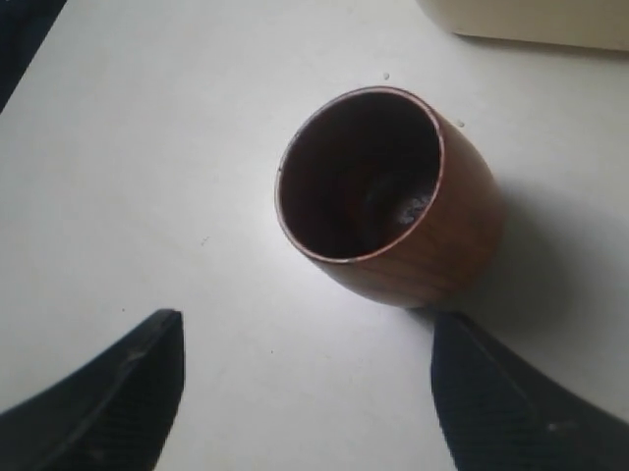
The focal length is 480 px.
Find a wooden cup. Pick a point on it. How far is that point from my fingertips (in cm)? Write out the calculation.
Where the fingertips would meet: at (310, 343), depth ~ 12.0 cm
Wooden cup: at (387, 198), depth ~ 22.6 cm
Forward = object depth - fingertip depth = 22.6 - 12.0 = 10.6 cm
Right of the fingertips ~ 3.5 cm
Down from the fingertips ~ -3.9 cm
Total distance = sqrt(forward**2 + right**2 + down**2) = sqrt(10.6**2 + 3.5**2 + (-3.9)**2) = 11.8 cm
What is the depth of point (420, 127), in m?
0.181
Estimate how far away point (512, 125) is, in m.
0.224
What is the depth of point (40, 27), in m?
0.603
